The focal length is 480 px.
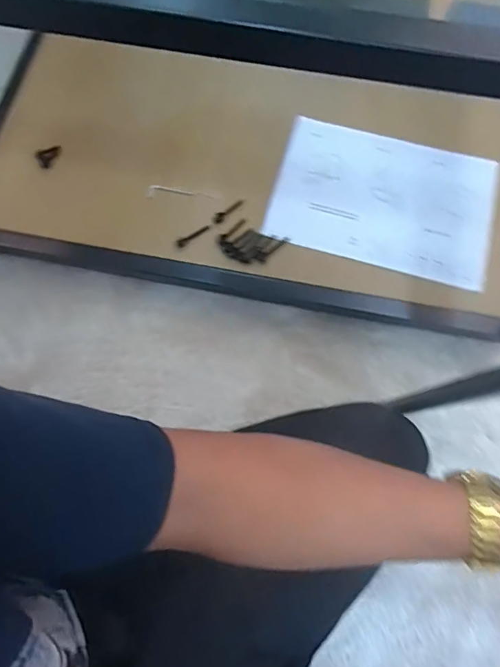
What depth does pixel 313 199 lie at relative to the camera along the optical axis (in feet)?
2.158

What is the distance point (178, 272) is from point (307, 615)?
1.376 ft

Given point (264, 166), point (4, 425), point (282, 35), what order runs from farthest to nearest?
point (264, 166)
point (4, 425)
point (282, 35)

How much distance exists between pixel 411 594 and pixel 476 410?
0.242 meters

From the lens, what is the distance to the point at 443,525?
0.319 meters

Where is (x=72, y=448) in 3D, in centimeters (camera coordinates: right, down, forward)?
(-11.3, 7.3, 30.5)

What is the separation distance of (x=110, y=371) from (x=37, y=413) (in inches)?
14.46

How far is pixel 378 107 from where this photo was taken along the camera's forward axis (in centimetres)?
68.5

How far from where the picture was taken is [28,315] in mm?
665

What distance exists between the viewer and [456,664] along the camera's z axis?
0.557m

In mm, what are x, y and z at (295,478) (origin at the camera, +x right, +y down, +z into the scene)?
(32, 100, 340)

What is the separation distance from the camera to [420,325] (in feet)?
2.056

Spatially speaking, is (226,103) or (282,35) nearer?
(282,35)

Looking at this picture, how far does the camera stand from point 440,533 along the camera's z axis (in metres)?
0.320

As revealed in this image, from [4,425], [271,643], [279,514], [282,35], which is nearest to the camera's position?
[282,35]

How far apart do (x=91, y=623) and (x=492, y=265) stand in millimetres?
615

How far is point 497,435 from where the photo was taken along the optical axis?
0.632m

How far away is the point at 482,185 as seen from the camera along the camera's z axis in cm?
66.4

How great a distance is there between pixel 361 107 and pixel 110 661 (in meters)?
0.719

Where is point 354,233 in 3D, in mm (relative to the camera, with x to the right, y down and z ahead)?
(141, -136, 641)

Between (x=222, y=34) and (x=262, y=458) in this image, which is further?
(x=262, y=458)

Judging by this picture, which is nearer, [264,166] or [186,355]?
[186,355]

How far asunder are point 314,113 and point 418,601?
2.142ft
